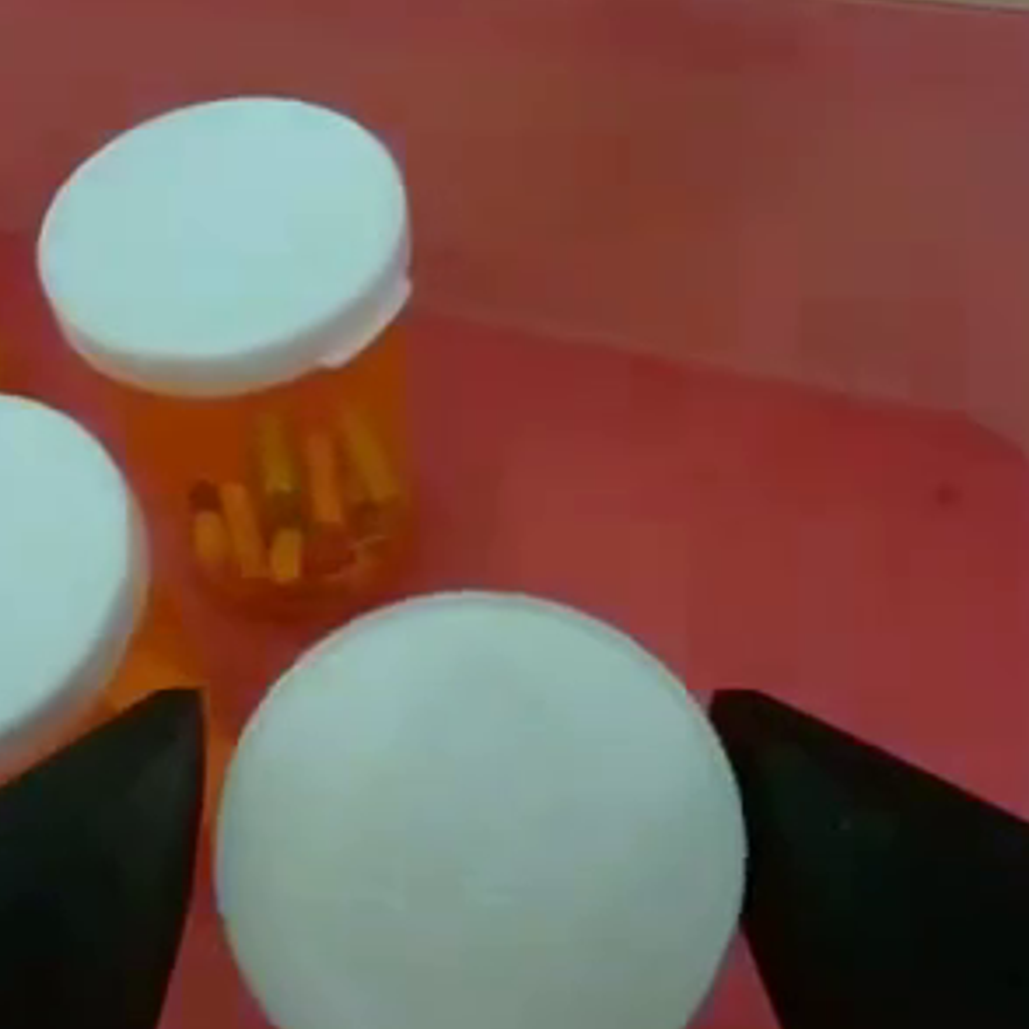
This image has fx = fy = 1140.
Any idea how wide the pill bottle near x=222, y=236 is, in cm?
Around 3.8 cm.
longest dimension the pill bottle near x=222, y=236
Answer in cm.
Around 7.2 cm.
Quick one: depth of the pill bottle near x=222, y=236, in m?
Around 0.140 m.
